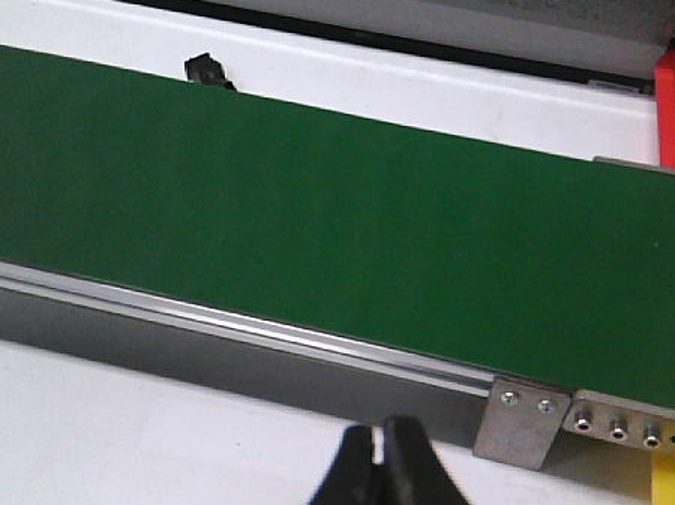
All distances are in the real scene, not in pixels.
Input: Please estimate how far the spot at (245,162) lies from the spot at (255,38).
Output: about 23.4 centimetres
Input: Does the camera see the spot at (182,427) at a greater distance than the spot at (578,57)?
Output: no
Input: How far back from the lens is the spot at (194,427)?
Output: about 36.7 centimetres
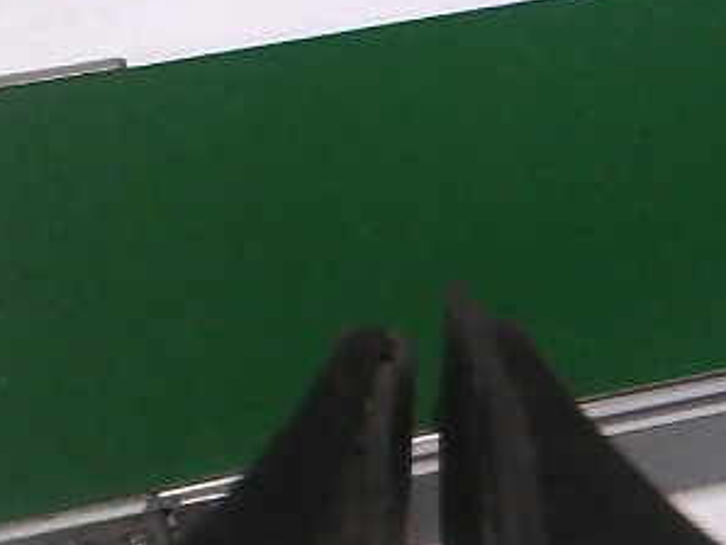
Input: Please estimate how far the spot at (678,526) lies from the spot at (103,344).
Output: about 27.4 centimetres
Input: Does the camera see the spot at (595,18) at a greater distance than the spot at (678,526)?
Output: yes
Input: How far back from the lens is the spot at (144,249)?
Output: about 35.4 centimetres
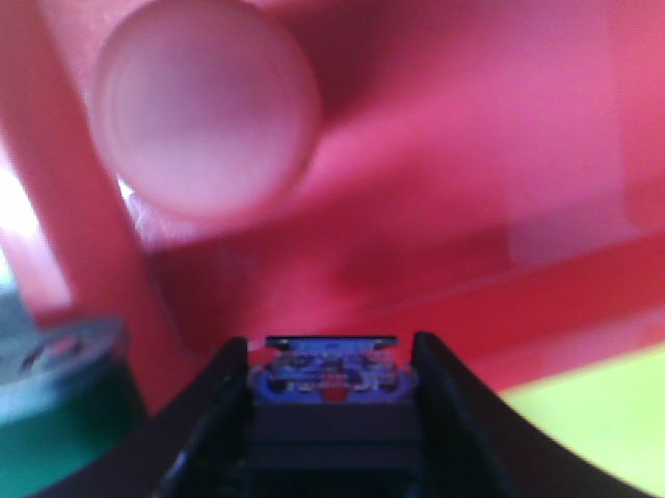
Input: Please estimate how far the spot at (521,417) lies from the spot at (257,33).
Output: about 7.5 centimetres
Input: Does the camera see the spot at (206,296) at a greater distance than the spot at (257,33)?
Output: yes
Input: How far back from the lens is the spot at (521,417)?
Output: about 8.1 centimetres
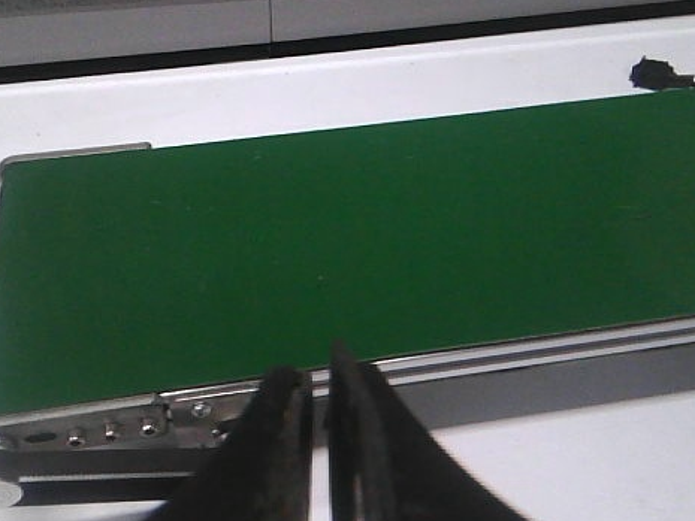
Input: Please estimate how far the spot at (631,44) lies from the spot at (625,30).
Output: about 1.9 centimetres
Input: Does the camera see the spot at (622,136) at a greater distance than the spot at (631,44)?
Output: no
Input: How far back from the lens is the spot at (381,5)?
Output: about 54.9 centimetres
